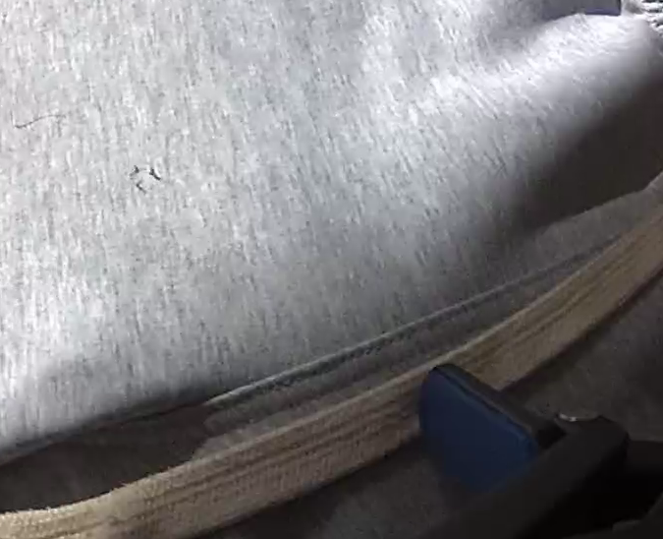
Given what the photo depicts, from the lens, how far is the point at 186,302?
154 mm

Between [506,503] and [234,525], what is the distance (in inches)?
2.89

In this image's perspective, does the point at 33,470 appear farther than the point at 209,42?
No

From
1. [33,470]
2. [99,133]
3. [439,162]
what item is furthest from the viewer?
[439,162]

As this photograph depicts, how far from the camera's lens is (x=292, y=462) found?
5.60 inches

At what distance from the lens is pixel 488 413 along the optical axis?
12.5 centimetres

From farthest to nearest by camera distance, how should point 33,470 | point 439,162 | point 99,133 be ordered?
point 439,162
point 99,133
point 33,470

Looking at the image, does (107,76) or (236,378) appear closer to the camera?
(236,378)

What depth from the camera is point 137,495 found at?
13.3cm

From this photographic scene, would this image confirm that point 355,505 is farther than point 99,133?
No

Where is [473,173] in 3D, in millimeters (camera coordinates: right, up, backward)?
(37, 24, -188)

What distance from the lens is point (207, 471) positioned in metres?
0.137

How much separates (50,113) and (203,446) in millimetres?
87

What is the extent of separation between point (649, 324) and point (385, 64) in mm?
101

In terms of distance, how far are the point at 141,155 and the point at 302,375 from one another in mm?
64

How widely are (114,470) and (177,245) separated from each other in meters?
0.052

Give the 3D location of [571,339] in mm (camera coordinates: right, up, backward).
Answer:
(58, -17, -170)

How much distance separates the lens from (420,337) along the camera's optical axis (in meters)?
0.163

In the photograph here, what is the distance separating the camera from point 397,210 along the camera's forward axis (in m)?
0.178

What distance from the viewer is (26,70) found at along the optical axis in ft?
0.549

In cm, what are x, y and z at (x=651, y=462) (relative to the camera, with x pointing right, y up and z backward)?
(4.5, -2.7, -9.3)

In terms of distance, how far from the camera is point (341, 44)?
0.651ft

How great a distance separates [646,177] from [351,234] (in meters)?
0.101
